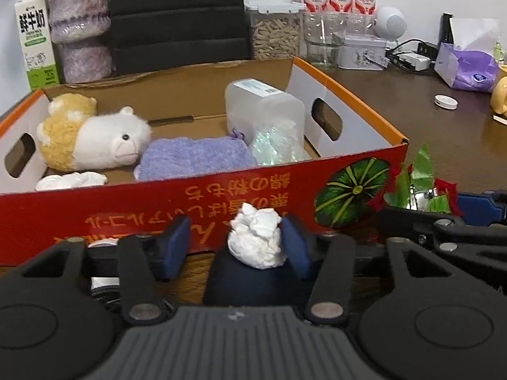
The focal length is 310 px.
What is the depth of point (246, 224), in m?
0.16
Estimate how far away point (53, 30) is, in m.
0.52
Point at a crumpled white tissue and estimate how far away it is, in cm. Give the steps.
Pixel: (258, 240)
Endpoints: (253, 267), (264, 208)
Size in the image = √((264 - 253)² + (267 - 208)²) = 60 px
Real size ≈ 3.1 cm
Depth = focal length × real size / size in the image = 310 × 3.1 / 60 = 16.0 cm
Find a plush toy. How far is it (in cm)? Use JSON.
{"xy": [94, 140], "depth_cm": 27.6}
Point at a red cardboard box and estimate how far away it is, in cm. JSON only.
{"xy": [156, 211], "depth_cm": 17.2}
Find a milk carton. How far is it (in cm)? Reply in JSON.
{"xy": [36, 40], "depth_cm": 53.5}
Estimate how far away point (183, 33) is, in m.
0.56
